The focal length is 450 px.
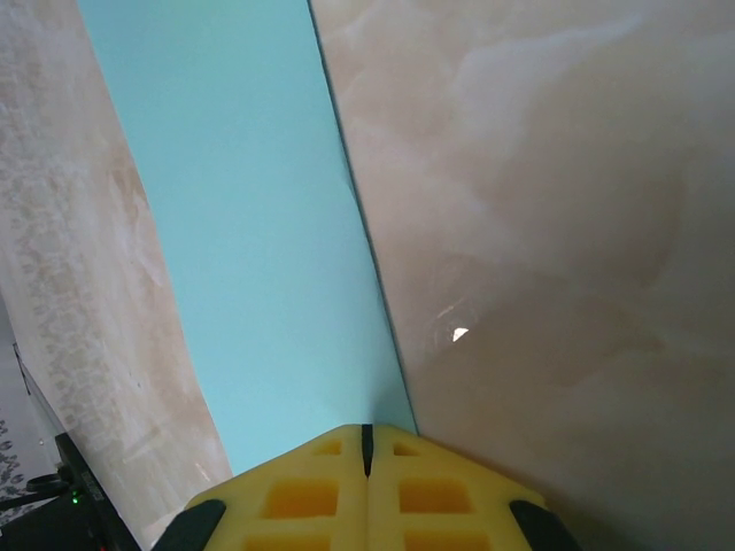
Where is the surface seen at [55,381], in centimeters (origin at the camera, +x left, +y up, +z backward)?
(28.3, -9.2, -40.5)

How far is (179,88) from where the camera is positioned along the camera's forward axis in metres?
0.112

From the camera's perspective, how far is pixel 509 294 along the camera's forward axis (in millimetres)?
65

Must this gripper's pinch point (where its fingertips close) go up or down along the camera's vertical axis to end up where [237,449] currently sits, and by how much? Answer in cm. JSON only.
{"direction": "down", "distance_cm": 2.1}

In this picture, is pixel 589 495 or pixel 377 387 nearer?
pixel 589 495

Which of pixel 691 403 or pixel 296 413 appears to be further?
pixel 296 413

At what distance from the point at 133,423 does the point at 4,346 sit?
1.621 ft

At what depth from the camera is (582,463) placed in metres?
0.064

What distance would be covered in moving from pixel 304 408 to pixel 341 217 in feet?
0.170

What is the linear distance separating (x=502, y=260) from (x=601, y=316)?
0.015 meters

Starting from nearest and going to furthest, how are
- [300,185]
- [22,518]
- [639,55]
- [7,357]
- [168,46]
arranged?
[639,55] → [300,185] → [168,46] → [22,518] → [7,357]

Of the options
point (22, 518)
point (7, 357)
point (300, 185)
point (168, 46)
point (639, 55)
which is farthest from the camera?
point (7, 357)

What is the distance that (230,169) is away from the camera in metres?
0.105

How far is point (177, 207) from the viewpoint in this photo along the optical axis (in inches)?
5.18

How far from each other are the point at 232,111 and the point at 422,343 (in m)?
0.065

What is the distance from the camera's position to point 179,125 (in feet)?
0.384

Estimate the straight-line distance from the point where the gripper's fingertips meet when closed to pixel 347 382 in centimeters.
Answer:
1.5

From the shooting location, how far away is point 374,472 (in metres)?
0.071

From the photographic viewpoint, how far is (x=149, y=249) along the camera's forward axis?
0.516ft

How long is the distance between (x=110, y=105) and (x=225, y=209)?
0.073 metres

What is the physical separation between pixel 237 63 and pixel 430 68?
0.049m

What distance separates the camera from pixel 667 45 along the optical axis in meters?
0.045

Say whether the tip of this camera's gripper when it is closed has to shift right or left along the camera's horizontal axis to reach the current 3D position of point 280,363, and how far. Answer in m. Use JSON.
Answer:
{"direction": "left", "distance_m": 0.022}

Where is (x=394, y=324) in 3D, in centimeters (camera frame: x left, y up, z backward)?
(-0.5, -0.8, -8.3)

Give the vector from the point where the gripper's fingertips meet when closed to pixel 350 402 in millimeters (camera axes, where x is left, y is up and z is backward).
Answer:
(4, 9, -3)

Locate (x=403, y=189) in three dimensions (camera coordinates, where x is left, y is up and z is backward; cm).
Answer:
(-0.6, 1.5, -7.3)

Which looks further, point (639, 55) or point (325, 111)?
point (325, 111)
